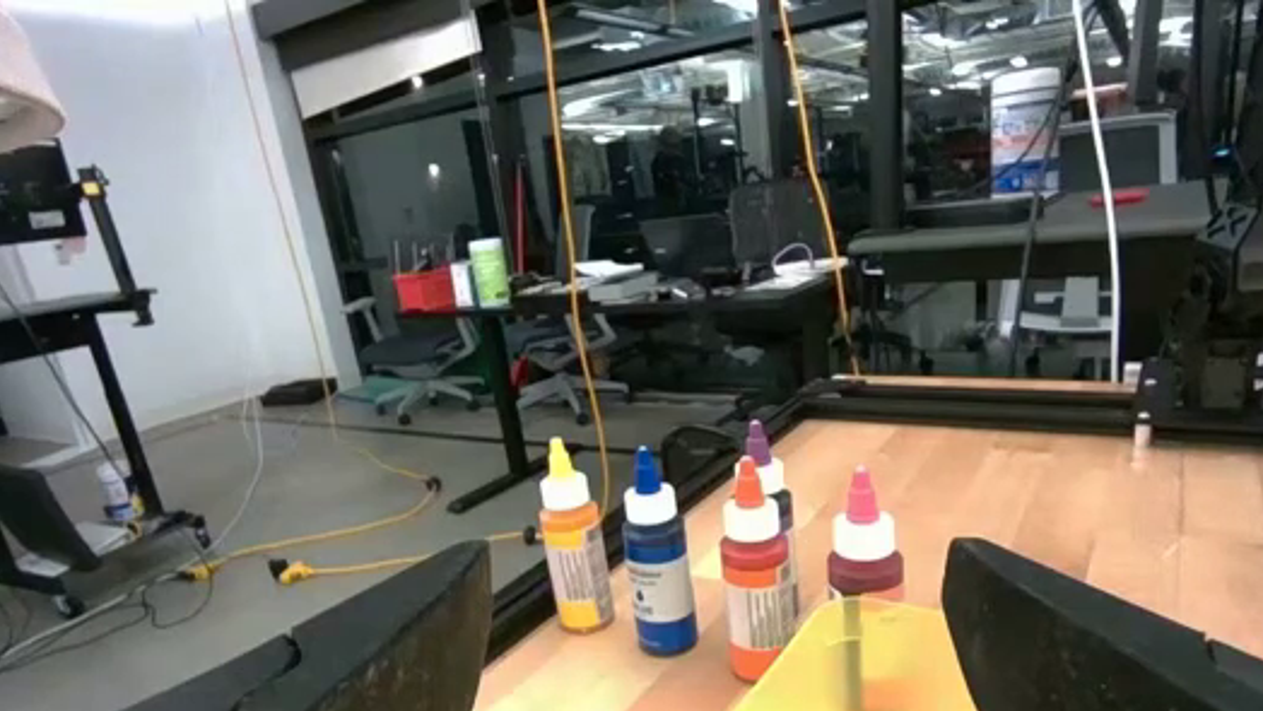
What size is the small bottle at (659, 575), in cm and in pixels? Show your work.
True size ≈ 12.3 cm
Edges: (641, 446), (670, 654)
Size in the image = √((670 - 641)² + (654 - 446)²) = 210 px
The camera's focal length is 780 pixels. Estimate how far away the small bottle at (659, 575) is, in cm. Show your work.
Depth = focal length × true size / size in the image = 780 × 12.3 / 210 = 45.7 cm
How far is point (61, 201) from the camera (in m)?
2.61
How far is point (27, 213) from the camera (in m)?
2.55
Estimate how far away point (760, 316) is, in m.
2.37
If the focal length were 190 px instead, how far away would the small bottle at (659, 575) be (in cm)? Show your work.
Depth = focal length × true size / size in the image = 190 × 12.3 / 210 = 11.1 cm
